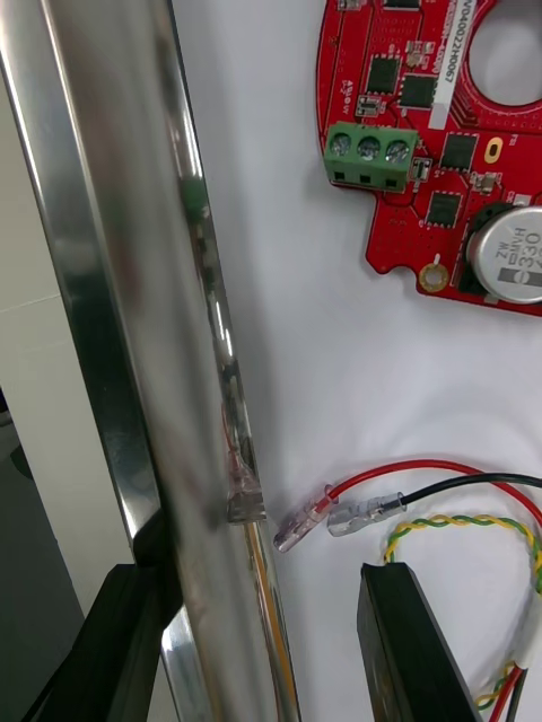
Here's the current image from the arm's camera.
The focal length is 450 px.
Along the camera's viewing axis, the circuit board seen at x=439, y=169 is 9 centimetres out.
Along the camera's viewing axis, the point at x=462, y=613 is 13 centimetres out.
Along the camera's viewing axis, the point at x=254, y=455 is 12 centimetres out.
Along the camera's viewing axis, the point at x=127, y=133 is 8 centimetres out.
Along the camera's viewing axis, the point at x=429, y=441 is 11 centimetres out.
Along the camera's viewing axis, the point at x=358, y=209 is 10 centimetres out.
